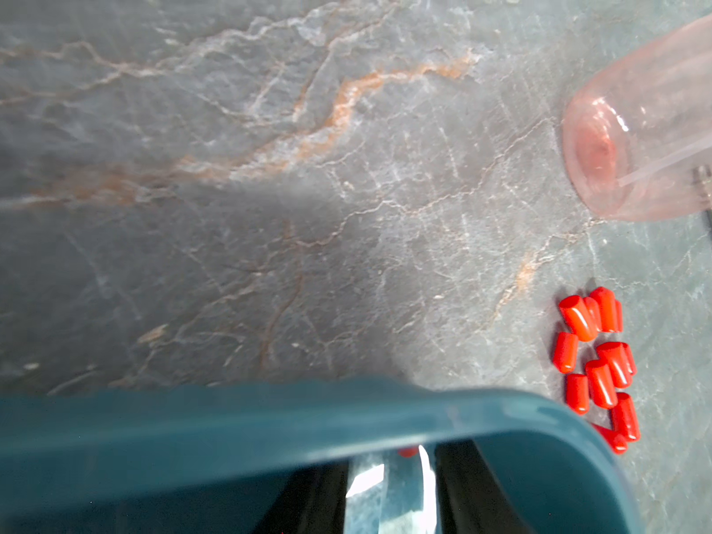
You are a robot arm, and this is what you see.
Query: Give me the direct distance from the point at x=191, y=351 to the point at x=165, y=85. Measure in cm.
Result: 7.2
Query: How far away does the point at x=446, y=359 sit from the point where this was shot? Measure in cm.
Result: 12.1
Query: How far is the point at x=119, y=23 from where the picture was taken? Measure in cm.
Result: 8.9
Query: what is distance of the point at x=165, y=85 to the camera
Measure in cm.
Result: 9.2
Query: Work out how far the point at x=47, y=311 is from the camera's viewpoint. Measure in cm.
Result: 8.1
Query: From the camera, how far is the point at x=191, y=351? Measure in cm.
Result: 9.0
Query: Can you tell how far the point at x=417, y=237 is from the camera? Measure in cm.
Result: 11.9
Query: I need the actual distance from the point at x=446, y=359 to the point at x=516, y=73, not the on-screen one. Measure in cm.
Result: 14.3
